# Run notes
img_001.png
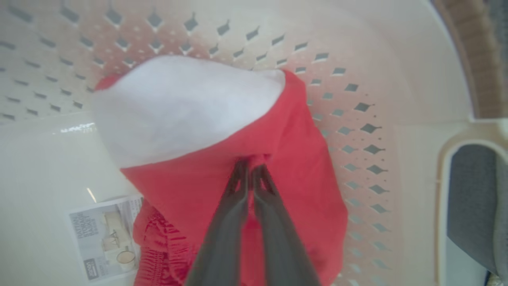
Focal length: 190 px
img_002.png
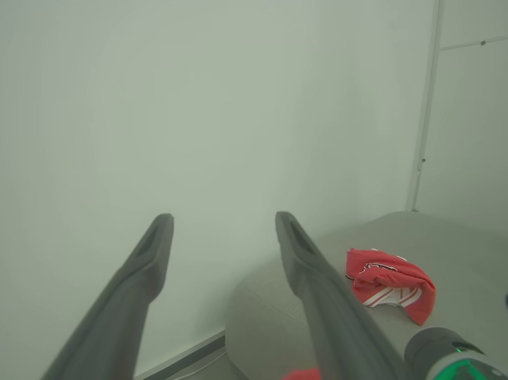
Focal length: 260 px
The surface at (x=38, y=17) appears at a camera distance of 41.2 cm.
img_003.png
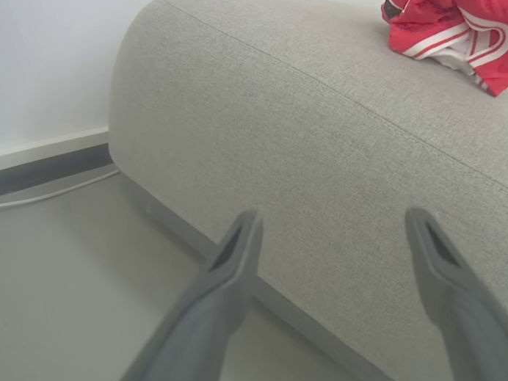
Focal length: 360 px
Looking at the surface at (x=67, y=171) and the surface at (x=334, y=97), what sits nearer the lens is the surface at (x=334, y=97).
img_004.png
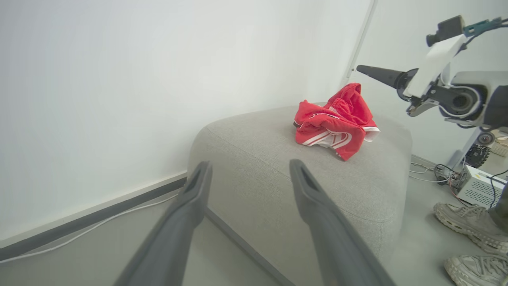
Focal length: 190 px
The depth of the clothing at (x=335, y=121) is 44.1 cm.
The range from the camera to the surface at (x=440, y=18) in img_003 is 32.8 cm.
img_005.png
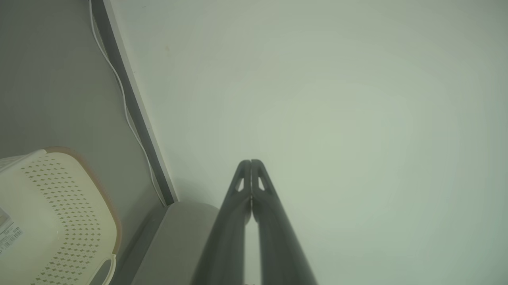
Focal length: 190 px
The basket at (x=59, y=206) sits 42.6 cm from the camera.
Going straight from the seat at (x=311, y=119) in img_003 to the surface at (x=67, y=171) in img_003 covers 51.4 cm.
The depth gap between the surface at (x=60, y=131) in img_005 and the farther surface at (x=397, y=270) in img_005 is 68.4 cm.
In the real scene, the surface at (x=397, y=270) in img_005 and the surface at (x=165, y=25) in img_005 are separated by 173.0 cm, point to point.
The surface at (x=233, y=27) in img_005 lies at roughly 59.3 cm from the camera.
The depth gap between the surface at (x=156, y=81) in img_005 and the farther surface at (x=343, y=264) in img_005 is 48.9 cm.
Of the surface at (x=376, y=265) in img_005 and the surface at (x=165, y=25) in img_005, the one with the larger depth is the surface at (x=376, y=265) in img_005.
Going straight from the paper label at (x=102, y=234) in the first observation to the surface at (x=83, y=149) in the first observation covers 7.6 cm.
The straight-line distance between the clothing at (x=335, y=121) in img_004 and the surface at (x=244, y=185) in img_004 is 25.9 cm.
